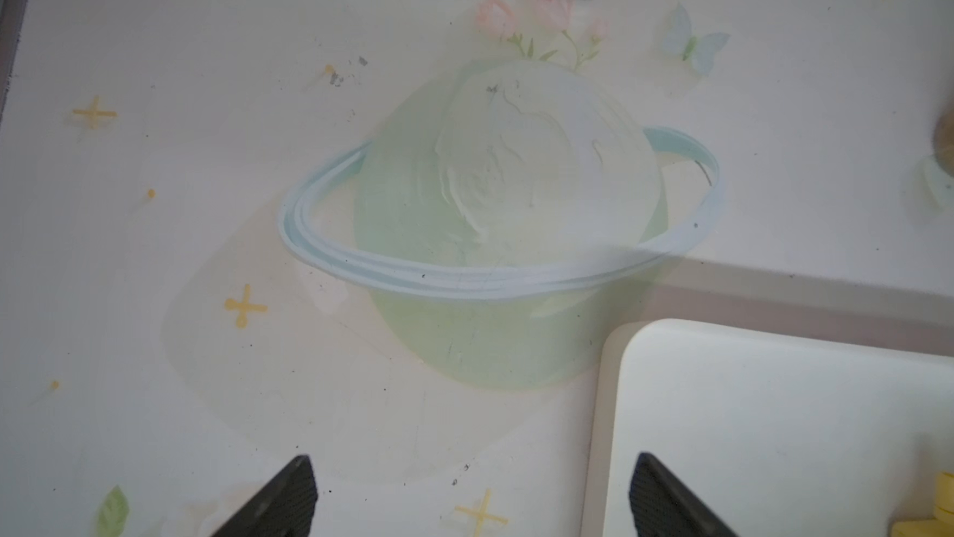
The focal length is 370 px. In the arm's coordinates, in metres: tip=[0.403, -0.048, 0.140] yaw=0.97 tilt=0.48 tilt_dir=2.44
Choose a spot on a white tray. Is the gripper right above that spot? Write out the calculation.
White tray: pixel (809, 436)
Where the gripper would land: (467, 360)
Gap right in the picture ~ 0.221 m
Gap up in the picture ~ -0.048 m
Picture right, in the arm's axes = (cos(yaw), sin(yaw)) = (cos(0.97), sin(0.97)) = (0.565, 0.825)
Picture up, in the arm's axes = (-sin(yaw), cos(yaw)) = (-0.825, 0.565)
Move = gap right * picture right + gap up * picture up = 0.221 * (0.565, 0.825) + (-0.048) * (-0.825, 0.565) = (0.164, 0.155) m
New position = tip + move = (0.403, -0.048) + (0.164, 0.155) = (0.567, 0.107) m
Length of the move = sqrt(0.164**2 + 0.155**2) = 0.226 m
Lined up (within 0.02 m)? 0.226 >= 0.02, so no
